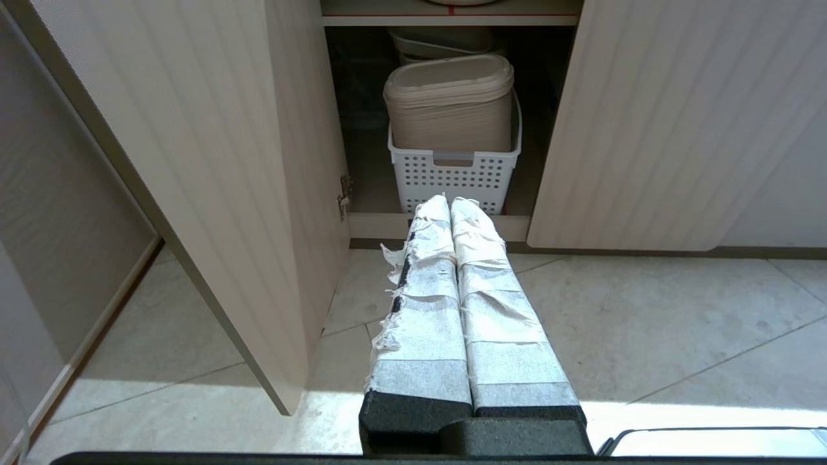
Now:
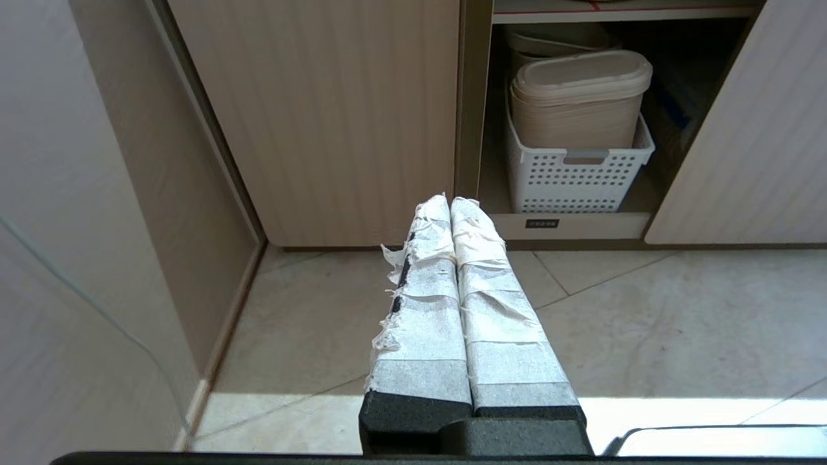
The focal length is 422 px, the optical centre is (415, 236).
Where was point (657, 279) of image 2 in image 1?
[538, 283]
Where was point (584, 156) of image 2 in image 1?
[455, 158]
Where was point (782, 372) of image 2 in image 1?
[635, 377]
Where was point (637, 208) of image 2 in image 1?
[519, 211]
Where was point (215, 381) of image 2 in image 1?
[83, 367]
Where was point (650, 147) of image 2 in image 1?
[516, 150]
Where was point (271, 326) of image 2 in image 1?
[152, 316]
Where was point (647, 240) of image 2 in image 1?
[530, 244]
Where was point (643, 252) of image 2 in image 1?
[531, 256]
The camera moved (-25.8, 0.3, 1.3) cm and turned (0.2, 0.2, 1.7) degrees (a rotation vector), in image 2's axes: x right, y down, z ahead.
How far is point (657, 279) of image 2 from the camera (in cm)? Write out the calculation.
Same point in image 1: (538, 283)
Lens distortion: small
With the camera's turn undone = (538, 283) rotated by (-0.2, -0.2, -1.7) degrees = (538, 281)
Parallax in x = 538 - 657 = -119 px
Pixels from centre = 538 - 415 = 123 px
Depth = (focal length * move right - pixels from centre * move ahead) / parallax = (422 * (-25.8) - 123 * 1.3) / (-119) = (-10887.6 - 159.9) / (-119) = -11047.5 / (-119) = 92.8 cm
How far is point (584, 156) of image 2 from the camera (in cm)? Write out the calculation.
Same point in image 1: (455, 158)
Lens distortion: small
With the camera's turn undone = (455, 158) rotated by (-0.2, -0.2, -1.7) degrees = (451, 158)
Parallax in x = 451 - 584 = -133 px
Pixels from centre = 451 - 415 = 36 px
Depth = (focal length * move right - pixels from centre * move ahead) / parallax = (422 * (-25.8) - 36 * 1.3) / (-133) = (-10887.6 - 46.8) / (-133) = -10934.4 / (-133) = 82.2 cm
